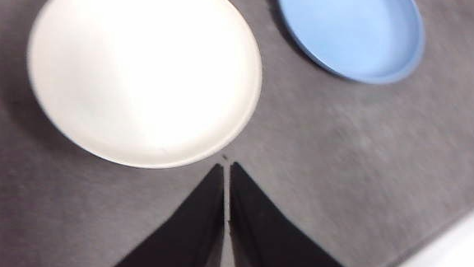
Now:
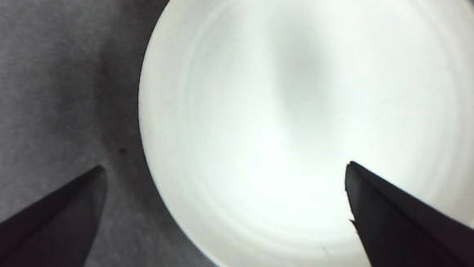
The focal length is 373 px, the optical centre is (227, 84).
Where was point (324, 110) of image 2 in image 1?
[155, 70]
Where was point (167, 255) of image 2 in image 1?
[52, 166]
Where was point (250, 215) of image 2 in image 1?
[110, 132]
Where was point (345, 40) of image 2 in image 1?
[165, 31]
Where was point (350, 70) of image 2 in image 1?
[170, 47]
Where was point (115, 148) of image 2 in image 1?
[9, 101]
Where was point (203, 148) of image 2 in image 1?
[75, 95]
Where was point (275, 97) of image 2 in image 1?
[123, 64]
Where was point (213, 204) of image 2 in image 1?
[84, 125]
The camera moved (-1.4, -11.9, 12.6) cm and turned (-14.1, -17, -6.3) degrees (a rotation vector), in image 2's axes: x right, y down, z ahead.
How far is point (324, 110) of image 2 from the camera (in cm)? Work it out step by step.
In image 1: (155, 70)
Lens distortion: small
Without the rotation = (155, 70) rotated by (14.1, 17, 6.3) degrees = (274, -26)
Parallax in y = -26 − 110 = -136 px
Pixels from centre = -26 − 84 = -110 px
Depth = (focal length × move down − pixels from centre × move ahead) ÷ parallax = (373 × (-11.9) − (-110) × 12.6) ÷ (-136) = (-4438.7 − (-1386)) ÷ (-136) = -3052.7 ÷ (-136) = 22.4 cm
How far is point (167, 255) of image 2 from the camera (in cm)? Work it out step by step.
In image 1: (52, 166)
Lens distortion: small
Without the rotation = (52, 166) rotated by (14.1, 17, 6.3) degrees = (174, 58)
Parallax in y = 58 − 255 = -197 px
Pixels from centre = 58 − 84 = -26 px
Depth = (focal length × move down − pixels from centre × move ahead) ÷ parallax = (373 × (-11.9) − (-26) × 12.6) ÷ (-197) = (-4438.7 − (-327.6)) ÷ (-197) = -4111.1 ÷ (-197) = 20.9 cm
